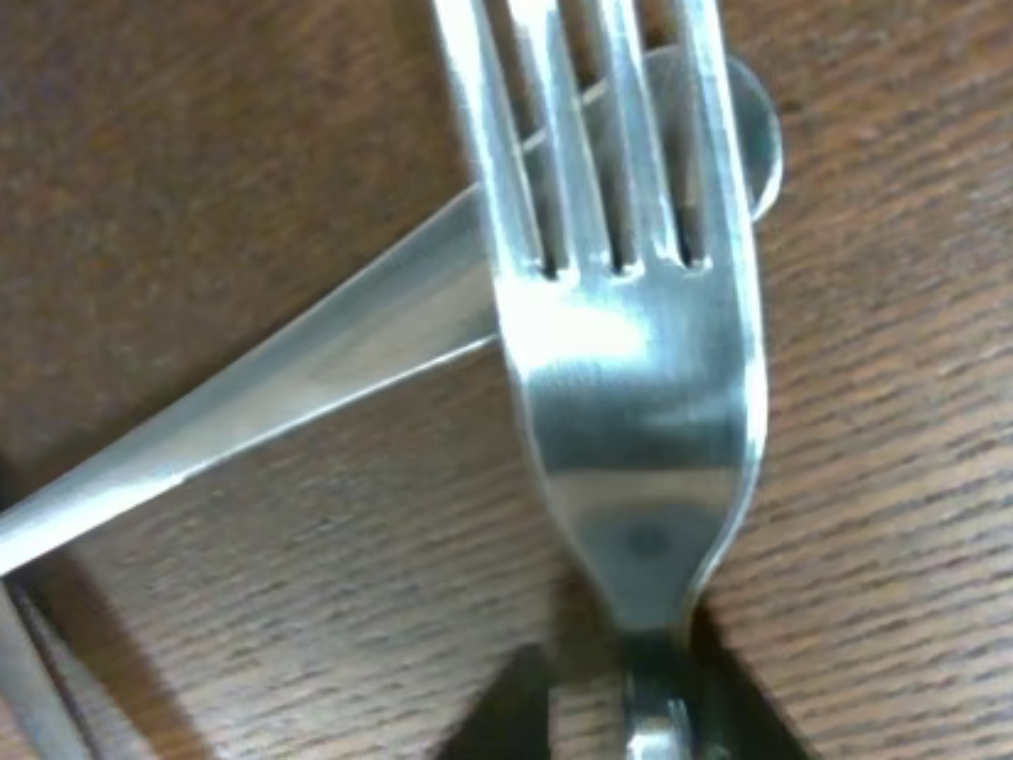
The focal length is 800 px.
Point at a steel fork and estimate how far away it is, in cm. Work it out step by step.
Location: (628, 301)
Edge pixels: (520, 403), (763, 353)
Size in pixels = sqrt((763 - 520)^2 + (403 - 353)^2) = 248 px
Actual size ≈ 2.6 cm
Distance from the camera = focal length * actual size / size in pixels = 800 * 2.6 / 248 = 8.4 cm
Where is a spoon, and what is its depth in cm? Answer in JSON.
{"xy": [409, 313], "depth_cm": 8.9}
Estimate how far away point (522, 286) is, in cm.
8.1
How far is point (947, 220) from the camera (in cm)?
7.8
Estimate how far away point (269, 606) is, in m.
0.104
